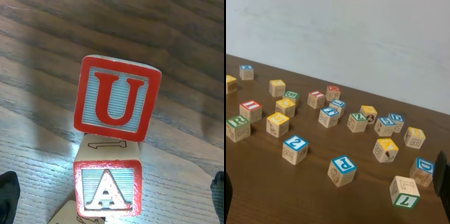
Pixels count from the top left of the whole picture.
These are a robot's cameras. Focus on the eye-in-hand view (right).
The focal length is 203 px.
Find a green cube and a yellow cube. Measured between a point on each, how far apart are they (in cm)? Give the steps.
Green cube: at (236, 127), depth ≈ 32.4 cm
Yellow cube: at (277, 123), depth ≈ 35.3 cm
Difference across the image ≈ 5.8 cm
Depth difference = 35.3 - 32.4 = 2.9 cm
Straight-line distance = √(difference across the image² + depth difference²) = √(5.8² + 2.9²) = 6.5 cm
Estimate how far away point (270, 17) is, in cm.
58.0
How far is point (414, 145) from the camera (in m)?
0.418
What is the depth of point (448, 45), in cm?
50.8
